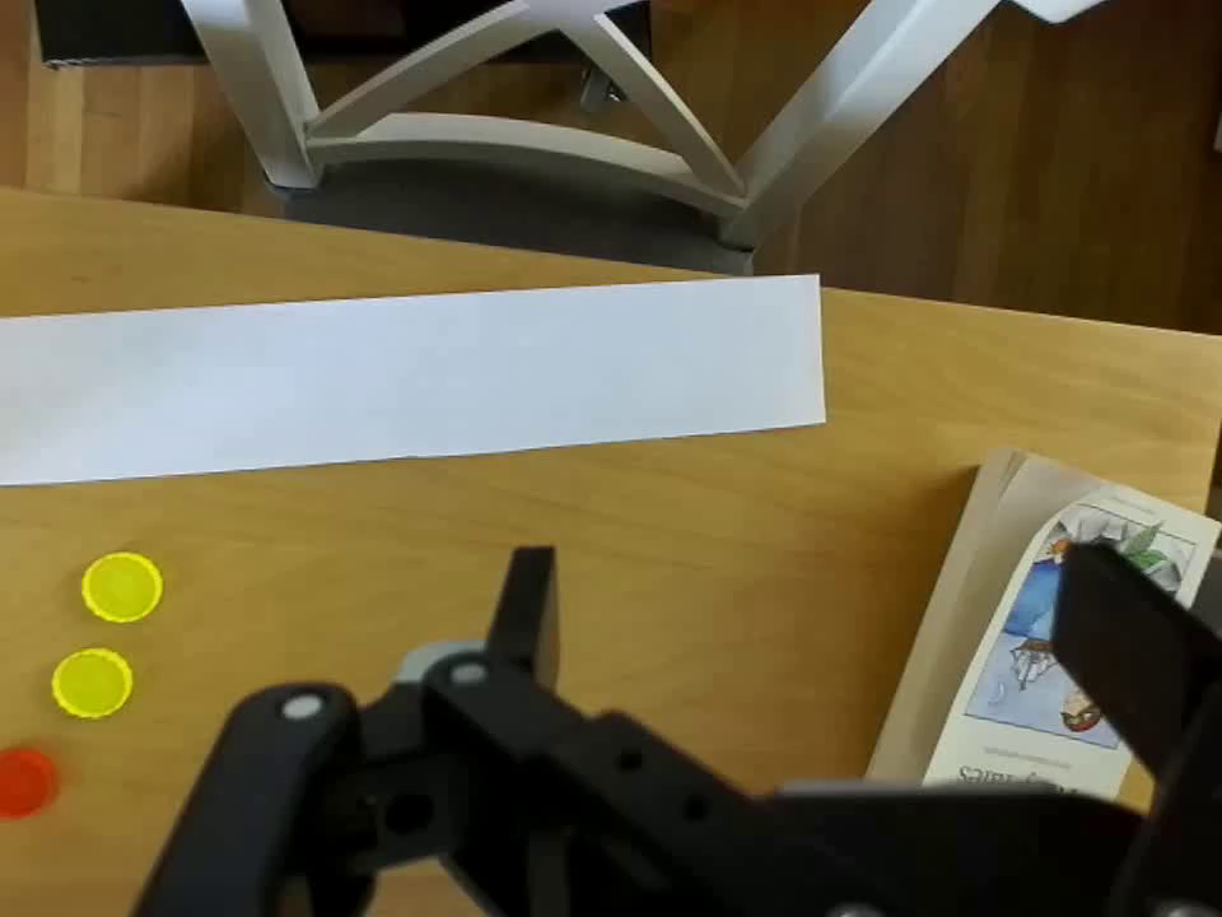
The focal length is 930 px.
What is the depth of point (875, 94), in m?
0.494
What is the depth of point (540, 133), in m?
0.619
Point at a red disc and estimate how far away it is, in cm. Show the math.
Position in the image: (14, 783)
Endpoints: (16, 746), (16, 819)
Span in the image = 819 − 746 = 73 px
Physical span ≈ 3.3 cm
Distance = focal length × physical span ÷ span in the image = 930 × 3.3 ÷ 73 = 42.0 cm
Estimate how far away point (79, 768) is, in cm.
43.6
